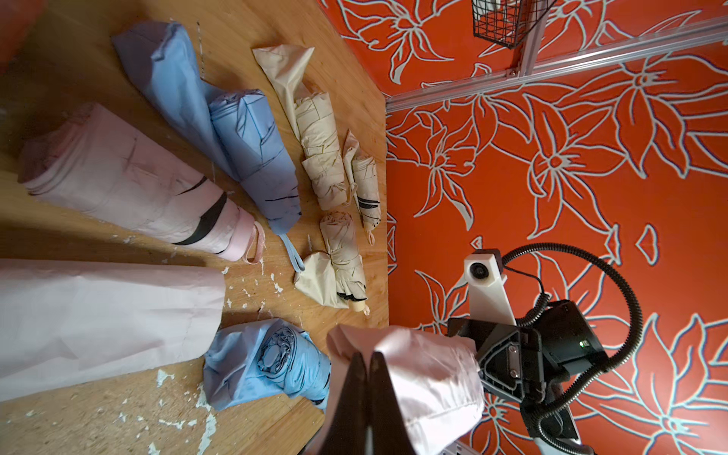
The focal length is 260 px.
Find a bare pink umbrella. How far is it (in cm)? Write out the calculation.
Pixel: (130, 185)
Edge pixels: (127, 229), (156, 143)
Apparent size = √((156 − 127)² + (229 − 143)²) = 91 px
Physical size ≈ 6.4 cm
Depth = focal length × physical size ÷ apparent size = 260 × 6.4 ÷ 91 = 18.3 cm
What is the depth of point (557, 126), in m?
0.68
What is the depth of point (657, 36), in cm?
59.1
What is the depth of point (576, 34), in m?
0.59
